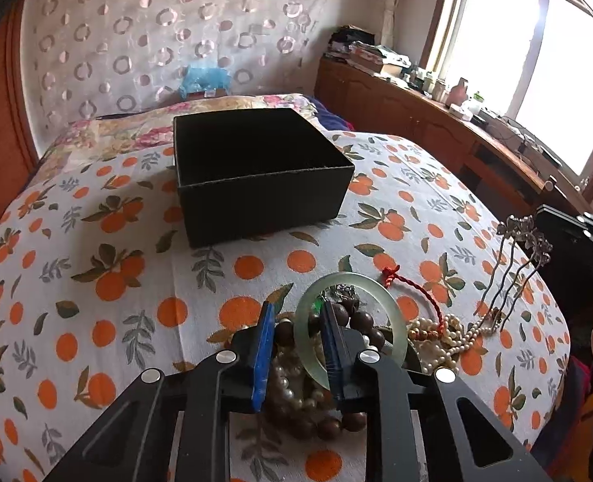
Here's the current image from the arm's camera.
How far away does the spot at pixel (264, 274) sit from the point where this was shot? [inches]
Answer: Its depth is about 6.8 in.
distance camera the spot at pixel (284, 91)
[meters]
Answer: 1.868 m.
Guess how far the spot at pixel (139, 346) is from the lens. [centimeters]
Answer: Somewhere near 11.9 cm.
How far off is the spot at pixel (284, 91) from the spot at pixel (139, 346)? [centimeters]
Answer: Approximately 220.1 cm.
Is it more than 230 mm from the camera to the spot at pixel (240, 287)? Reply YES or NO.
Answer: NO
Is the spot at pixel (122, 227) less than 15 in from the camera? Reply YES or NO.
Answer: YES
